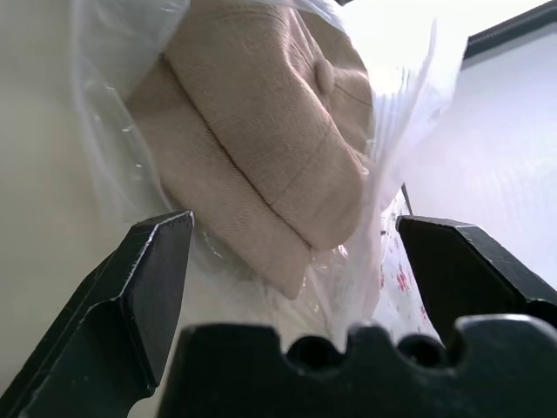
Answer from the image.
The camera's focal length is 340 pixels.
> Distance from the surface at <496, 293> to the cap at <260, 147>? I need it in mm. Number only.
109
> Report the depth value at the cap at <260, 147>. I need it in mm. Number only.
151
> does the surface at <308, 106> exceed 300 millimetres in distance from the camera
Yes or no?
No
